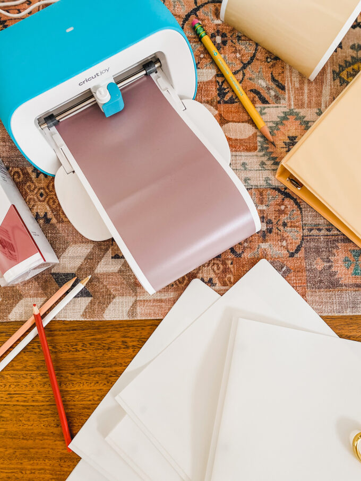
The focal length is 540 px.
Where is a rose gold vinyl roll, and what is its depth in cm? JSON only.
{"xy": [157, 183], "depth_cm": 58.5}
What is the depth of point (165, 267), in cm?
57.2
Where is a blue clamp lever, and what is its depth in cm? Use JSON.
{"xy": [113, 100], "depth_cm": 57.9}
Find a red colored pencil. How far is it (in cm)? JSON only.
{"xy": [52, 376], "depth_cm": 63.6}
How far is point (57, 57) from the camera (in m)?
0.531
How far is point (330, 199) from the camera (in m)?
0.611
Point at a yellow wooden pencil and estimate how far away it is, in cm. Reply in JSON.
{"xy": [231, 79], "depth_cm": 68.4}
